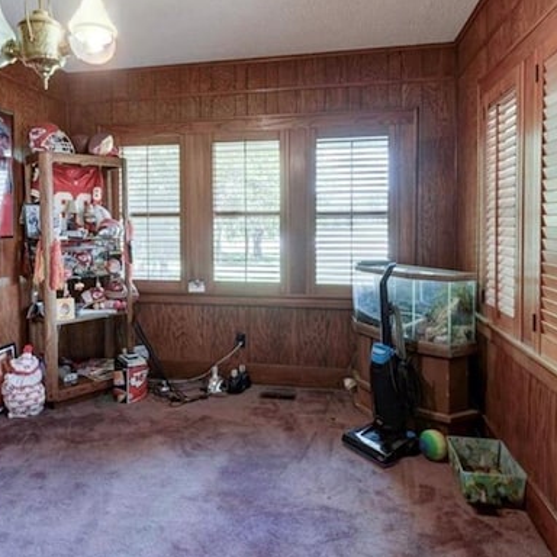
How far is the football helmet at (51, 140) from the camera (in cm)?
377.9
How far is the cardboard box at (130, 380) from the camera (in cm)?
378.7
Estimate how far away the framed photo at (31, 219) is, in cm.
369.5
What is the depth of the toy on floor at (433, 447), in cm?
278.7
